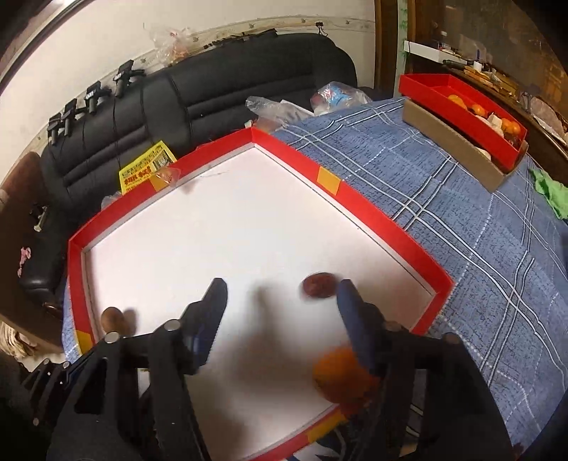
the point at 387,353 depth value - 2.5 inches.
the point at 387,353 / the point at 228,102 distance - 40.0 inches.
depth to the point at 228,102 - 32.5 inches.
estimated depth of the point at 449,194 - 7.6 inches.
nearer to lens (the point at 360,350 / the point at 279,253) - The point at 360,350.
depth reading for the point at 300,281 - 6.1 inches.
